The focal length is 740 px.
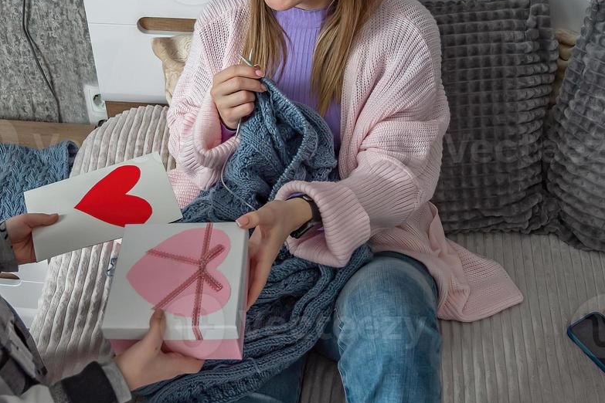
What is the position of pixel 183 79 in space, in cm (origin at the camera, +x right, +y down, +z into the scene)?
(-21, -21, 127)

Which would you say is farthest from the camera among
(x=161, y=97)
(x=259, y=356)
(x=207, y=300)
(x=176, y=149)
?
(x=161, y=97)

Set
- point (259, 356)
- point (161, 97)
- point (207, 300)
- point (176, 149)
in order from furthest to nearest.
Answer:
point (161, 97) → point (176, 149) → point (259, 356) → point (207, 300)

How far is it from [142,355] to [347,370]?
308 millimetres

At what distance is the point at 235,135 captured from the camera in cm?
119

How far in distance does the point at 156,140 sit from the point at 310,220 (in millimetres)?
493

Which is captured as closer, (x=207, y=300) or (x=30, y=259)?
(x=207, y=300)

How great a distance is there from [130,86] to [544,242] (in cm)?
93

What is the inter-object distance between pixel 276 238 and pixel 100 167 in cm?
55

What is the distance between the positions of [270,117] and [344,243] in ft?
0.71

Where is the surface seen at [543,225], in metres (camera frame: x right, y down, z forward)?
(0.43, 0.04, 1.38)

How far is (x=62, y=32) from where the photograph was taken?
162 cm

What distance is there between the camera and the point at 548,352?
119 cm

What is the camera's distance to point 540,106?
1357 millimetres

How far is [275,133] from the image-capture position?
111 centimetres

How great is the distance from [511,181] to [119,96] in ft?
2.88

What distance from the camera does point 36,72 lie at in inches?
67.0

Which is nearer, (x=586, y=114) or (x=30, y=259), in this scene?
(x=30, y=259)

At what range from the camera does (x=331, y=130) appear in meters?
1.22

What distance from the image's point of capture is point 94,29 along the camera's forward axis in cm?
156

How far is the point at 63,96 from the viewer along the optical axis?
1.75 m

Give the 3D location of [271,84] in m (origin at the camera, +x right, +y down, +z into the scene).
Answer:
(-0.05, -0.17, 1.10)
